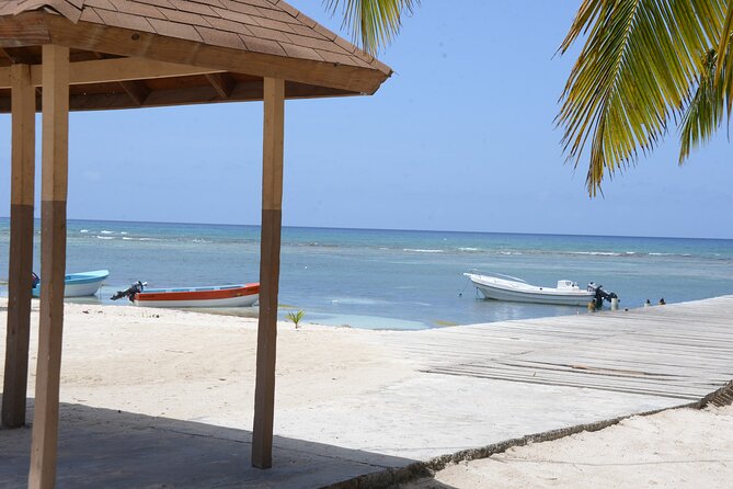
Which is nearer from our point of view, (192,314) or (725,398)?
(725,398)

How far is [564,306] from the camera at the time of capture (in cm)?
3080

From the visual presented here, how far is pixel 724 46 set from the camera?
463cm

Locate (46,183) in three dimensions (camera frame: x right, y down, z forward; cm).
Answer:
(-125, -24, 365)

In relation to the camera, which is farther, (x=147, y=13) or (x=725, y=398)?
(x=725, y=398)

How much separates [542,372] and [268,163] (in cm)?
469

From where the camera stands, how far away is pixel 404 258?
67688mm

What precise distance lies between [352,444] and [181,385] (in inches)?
120

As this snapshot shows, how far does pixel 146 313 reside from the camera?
58.3ft

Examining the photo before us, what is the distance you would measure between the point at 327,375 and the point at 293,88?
11.8ft

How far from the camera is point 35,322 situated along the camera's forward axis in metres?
13.2

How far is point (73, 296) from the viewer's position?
93.5 ft

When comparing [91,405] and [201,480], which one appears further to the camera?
[91,405]

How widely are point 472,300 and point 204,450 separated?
29101 mm

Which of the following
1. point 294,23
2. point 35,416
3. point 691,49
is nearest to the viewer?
point 35,416

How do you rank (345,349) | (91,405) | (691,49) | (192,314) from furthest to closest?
(192,314)
(345,349)
(91,405)
(691,49)

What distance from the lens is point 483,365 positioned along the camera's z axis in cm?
883

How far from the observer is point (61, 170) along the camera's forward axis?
365 cm

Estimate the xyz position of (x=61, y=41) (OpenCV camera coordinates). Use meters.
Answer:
(-1.12, -0.75, 3.43)

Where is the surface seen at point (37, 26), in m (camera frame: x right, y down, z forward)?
(-1.19, -0.79, 3.37)

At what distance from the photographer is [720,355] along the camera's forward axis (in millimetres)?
9820

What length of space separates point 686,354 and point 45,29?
8.15m

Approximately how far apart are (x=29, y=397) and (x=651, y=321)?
9114 millimetres
